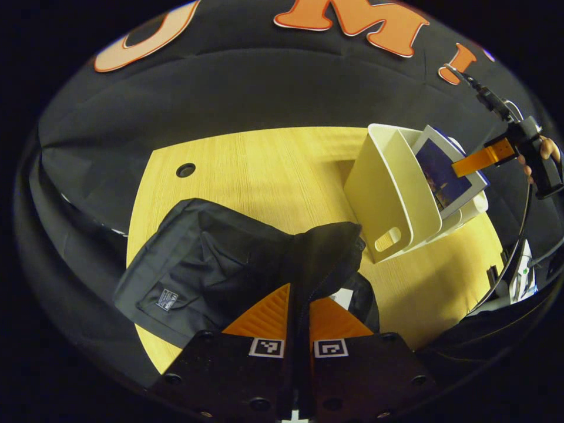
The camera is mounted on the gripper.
The z-distance from the camera to the schoolbag at x=211, y=264 is 0.292 metres.
The z-distance from the camera to the table at x=270, y=170 is 0.470 metres.
The z-distance from the camera to the spot at x=353, y=123 is 0.570 metres.
The z-distance from the camera to the spot at x=148, y=156 is 0.505 metres.
The z-distance from the camera to the spot at x=205, y=276 is 0.282 metres.
The z-distance from the camera to the spot at x=320, y=297 is 0.114 metres.
Comparing the spot at x=203, y=213 with the spot at x=273, y=133, the nearer to the camera is the spot at x=203, y=213.
